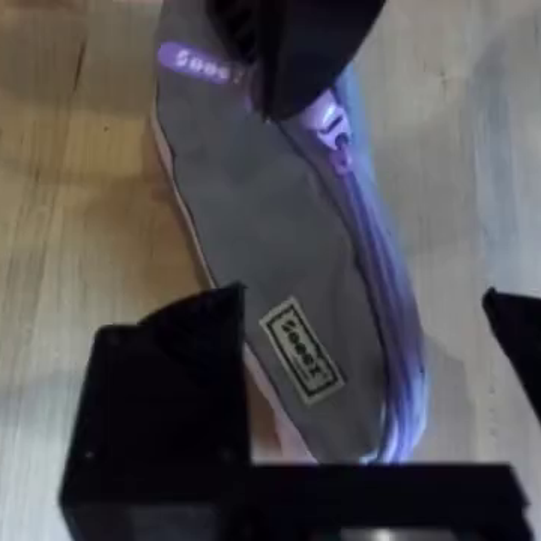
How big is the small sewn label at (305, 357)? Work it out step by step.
True span ≈ 4.1 cm
Opposite edges: (275, 307), (328, 396)
Span in the image = √((328 − 275)² + (396 − 307)²) = 104 px
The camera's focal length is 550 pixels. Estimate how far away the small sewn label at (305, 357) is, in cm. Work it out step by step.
Distance from the camera = focal length × true span / span in the image = 550 × 4.1 / 104 = 21.7 cm
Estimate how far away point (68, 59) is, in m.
0.30
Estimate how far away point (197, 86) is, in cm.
23.7
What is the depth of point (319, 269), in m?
0.22
